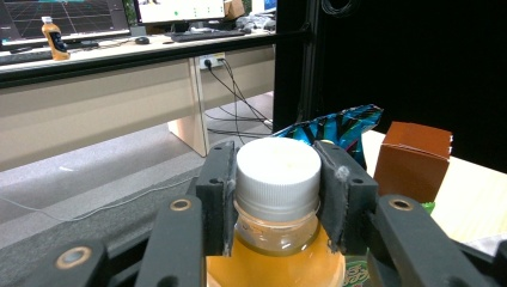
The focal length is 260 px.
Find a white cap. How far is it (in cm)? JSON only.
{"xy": [289, 175], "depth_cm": 7.7}
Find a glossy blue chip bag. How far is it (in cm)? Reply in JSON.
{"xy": [340, 127], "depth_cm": 26.2}
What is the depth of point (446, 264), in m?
0.05
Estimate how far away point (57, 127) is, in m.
1.19
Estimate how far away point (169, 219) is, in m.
0.06
